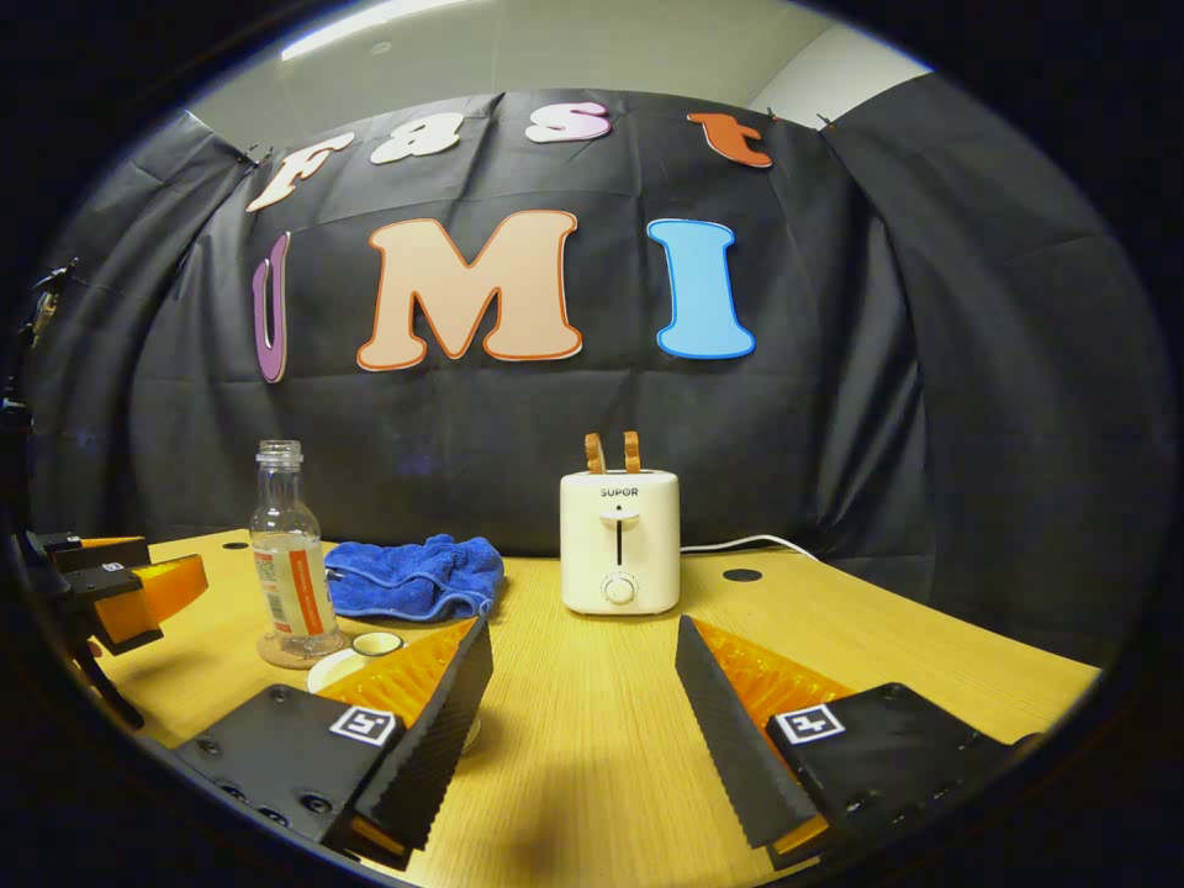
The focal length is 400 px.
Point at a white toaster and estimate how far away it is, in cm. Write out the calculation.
Location: (619, 507)
Edge pixels: (560, 544), (678, 541)
Size in the image = √((678 - 560)² + (544 - 541)²) = 118 px
True size ≈ 12.6 cm
Depth = focal length · true size / size in the image = 400 · 12.6 / 118 = 42.7 cm
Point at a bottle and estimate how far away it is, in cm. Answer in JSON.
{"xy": [301, 637], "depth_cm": 22.4}
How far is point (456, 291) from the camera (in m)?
0.605
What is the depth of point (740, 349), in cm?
61.2
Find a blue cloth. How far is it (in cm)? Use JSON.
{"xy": [433, 581], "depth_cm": 39.2}
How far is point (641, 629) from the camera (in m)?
0.369
